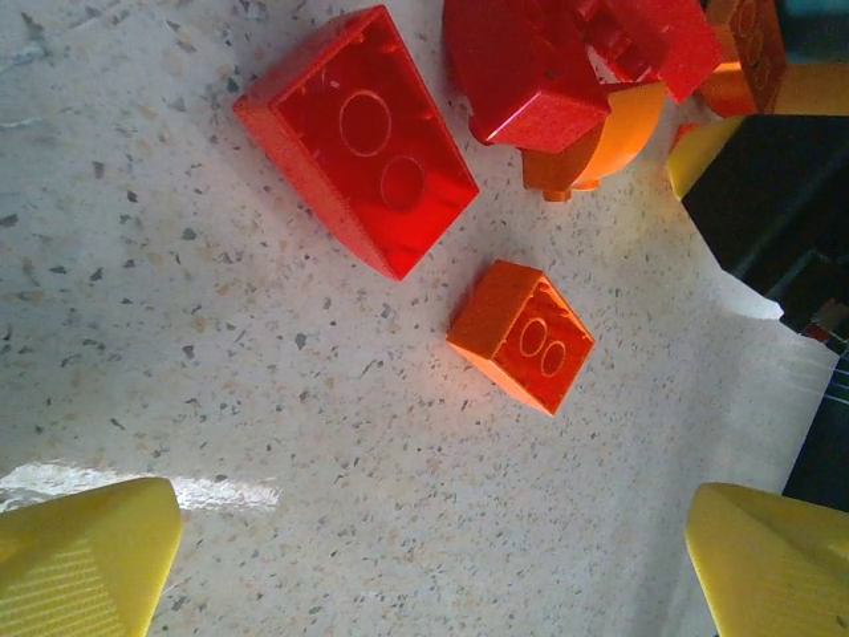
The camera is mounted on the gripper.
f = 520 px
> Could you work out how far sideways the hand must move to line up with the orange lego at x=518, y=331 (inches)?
1.0in right
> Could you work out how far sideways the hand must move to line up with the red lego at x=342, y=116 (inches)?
0.7in left
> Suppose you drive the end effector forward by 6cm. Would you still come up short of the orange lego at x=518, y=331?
yep
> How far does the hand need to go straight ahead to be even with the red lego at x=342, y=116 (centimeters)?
4.1cm
